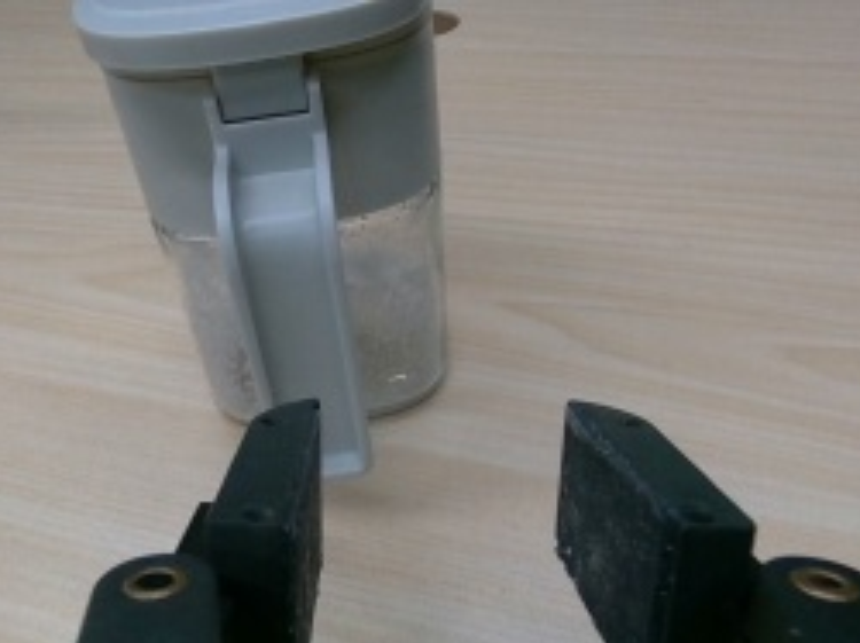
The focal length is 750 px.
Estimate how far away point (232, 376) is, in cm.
20.2
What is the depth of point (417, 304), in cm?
19.7
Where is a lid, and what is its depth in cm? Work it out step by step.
Location: (149, 36)
Endpoints: (84, 36), (373, 36)
Span in the image = 373 − 84 = 289 px
Real span ≈ 5.5 cm
Depth = focal length × real span ÷ span in the image = 750 × 5.5 ÷ 289 = 14.3 cm
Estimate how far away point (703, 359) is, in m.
0.223
